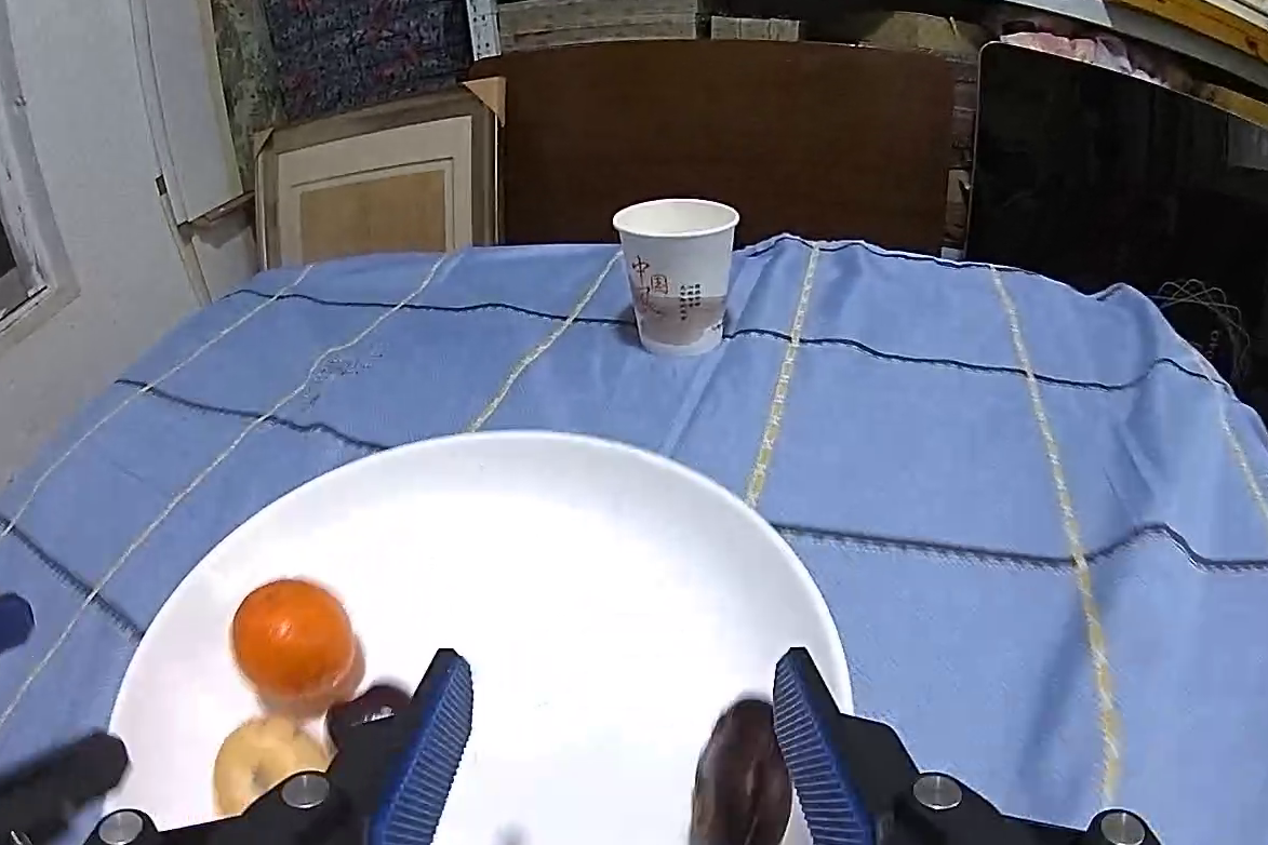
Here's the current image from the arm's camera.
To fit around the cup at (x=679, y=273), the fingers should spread 6.2 cm.
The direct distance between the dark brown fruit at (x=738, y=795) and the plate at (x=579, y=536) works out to 14.1 cm.
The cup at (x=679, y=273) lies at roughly 36.2 cm from the camera.
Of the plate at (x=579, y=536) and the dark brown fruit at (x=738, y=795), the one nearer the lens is the dark brown fruit.
